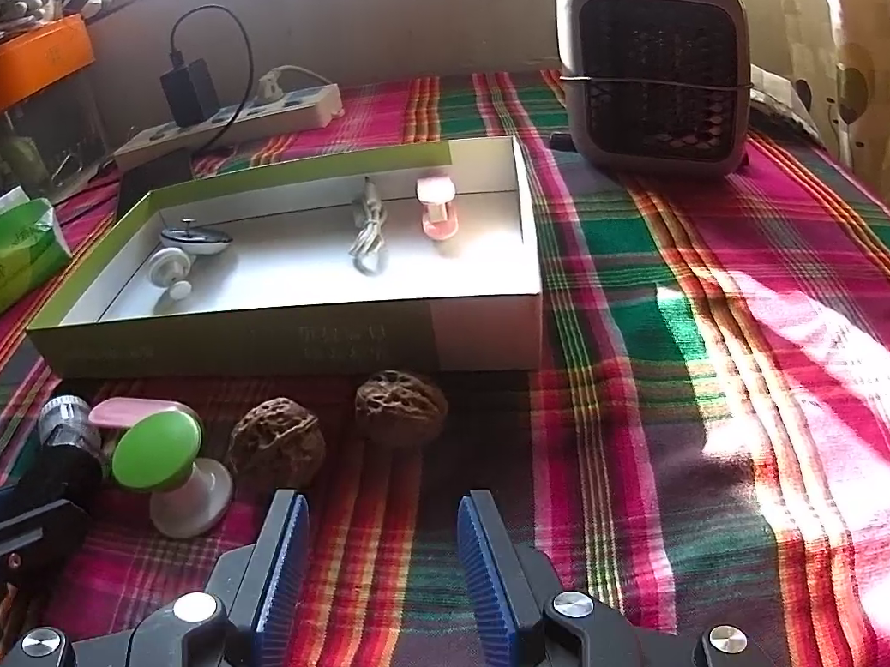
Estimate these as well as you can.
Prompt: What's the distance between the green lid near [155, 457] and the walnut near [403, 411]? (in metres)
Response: They're about 0.081 m apart.

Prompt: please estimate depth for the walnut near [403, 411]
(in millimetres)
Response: It's 163 mm away.

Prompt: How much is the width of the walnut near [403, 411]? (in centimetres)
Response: About 2.9 cm, judging by the image.

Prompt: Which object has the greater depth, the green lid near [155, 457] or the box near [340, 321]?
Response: The box sits farther back.

